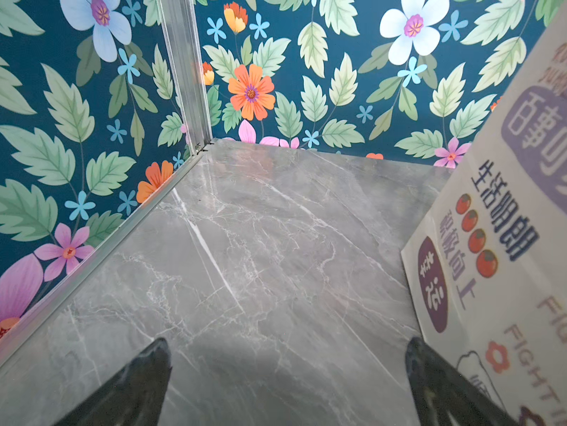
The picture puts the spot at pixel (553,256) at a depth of 0.094 meters.
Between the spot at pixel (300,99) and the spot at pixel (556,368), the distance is 0.419 meters.
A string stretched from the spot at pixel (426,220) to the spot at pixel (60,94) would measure 0.381 meters.
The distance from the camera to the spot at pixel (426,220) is 0.209 meters.
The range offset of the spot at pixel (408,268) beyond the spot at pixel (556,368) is 0.138 meters.
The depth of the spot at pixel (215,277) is 0.224 meters.
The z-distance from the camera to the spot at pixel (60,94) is 0.253 meters.
